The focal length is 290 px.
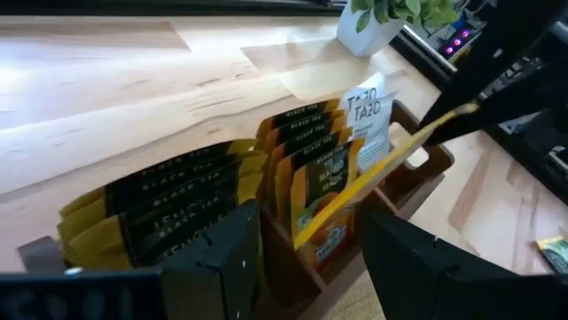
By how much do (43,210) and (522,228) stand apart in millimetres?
443

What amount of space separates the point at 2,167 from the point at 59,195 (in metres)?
0.029

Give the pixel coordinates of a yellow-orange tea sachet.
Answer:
(382, 164)

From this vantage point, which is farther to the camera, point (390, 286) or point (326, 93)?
point (326, 93)

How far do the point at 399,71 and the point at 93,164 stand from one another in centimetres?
44.4

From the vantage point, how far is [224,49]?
28.6 cm

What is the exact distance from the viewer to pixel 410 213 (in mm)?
185

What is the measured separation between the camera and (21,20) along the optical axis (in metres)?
0.199

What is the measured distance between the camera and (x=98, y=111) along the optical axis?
183 mm

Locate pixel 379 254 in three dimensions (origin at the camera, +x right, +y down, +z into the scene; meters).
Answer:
(0.028, 0.028, 0.087)

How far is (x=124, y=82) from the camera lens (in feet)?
0.677

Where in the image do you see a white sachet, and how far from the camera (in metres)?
[368,110], 0.202 metres

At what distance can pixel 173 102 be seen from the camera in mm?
216

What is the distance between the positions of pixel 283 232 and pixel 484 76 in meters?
0.102

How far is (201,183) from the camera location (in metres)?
0.096

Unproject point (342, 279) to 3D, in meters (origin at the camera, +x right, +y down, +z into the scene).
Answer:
(0.026, 0.055, 0.136)

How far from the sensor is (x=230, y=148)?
106mm

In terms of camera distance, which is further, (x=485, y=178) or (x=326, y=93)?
(x=485, y=178)
